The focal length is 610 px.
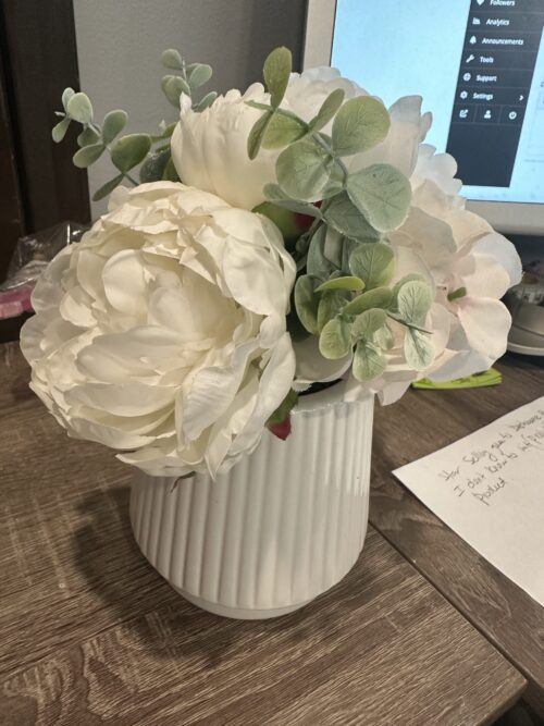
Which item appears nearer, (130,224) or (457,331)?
(130,224)

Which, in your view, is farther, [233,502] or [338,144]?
[233,502]

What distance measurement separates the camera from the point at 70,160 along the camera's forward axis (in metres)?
0.80

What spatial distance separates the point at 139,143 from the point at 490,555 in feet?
1.33

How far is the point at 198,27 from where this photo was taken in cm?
81

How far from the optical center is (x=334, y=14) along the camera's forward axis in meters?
0.65

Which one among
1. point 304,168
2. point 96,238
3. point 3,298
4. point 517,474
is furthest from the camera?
point 3,298

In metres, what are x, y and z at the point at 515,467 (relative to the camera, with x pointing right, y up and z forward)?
(0.24, -0.10, 0.59)

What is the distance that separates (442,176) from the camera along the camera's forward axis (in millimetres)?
316

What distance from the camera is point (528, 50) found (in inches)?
26.2

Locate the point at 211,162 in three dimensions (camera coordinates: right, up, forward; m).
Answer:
(-0.03, 0.09, 0.29)

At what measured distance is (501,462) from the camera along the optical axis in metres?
0.60

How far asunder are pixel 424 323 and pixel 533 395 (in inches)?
19.7

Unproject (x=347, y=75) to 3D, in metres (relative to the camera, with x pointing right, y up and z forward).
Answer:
(0.09, 0.33, 0.69)

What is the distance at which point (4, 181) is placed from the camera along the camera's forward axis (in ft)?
2.60

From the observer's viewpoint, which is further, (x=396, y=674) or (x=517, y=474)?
(x=517, y=474)

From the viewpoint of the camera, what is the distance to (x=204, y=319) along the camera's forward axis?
0.89ft

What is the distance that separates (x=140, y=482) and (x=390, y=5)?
0.56 meters

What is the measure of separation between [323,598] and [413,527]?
12cm

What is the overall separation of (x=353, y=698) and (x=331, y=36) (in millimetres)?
627

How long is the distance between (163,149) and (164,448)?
0.60 feet

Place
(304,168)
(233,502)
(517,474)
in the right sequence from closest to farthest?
(304,168) < (233,502) < (517,474)

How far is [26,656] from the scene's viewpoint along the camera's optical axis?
1.26ft
